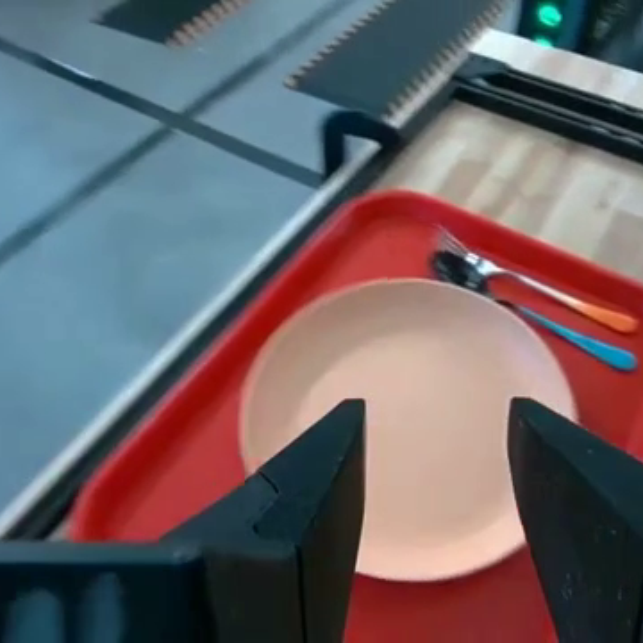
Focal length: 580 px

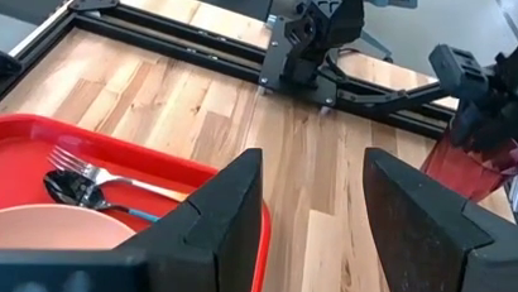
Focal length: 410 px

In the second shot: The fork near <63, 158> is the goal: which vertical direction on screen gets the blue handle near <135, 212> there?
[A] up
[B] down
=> A
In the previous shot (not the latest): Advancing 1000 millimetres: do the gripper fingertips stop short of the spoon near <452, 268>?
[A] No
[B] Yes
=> A
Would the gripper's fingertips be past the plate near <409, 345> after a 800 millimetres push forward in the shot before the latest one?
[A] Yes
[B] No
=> A
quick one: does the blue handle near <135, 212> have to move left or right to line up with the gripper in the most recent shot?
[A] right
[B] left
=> A
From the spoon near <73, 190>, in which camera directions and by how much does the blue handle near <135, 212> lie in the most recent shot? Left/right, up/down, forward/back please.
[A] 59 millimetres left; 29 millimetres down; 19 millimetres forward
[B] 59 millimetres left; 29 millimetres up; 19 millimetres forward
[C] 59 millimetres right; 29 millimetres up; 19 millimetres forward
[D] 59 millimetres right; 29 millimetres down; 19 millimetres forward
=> D
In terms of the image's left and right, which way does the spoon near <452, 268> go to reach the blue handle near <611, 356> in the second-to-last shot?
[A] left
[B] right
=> B
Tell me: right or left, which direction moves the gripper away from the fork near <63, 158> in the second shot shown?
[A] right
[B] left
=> A
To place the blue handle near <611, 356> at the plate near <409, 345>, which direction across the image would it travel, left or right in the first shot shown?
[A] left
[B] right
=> A
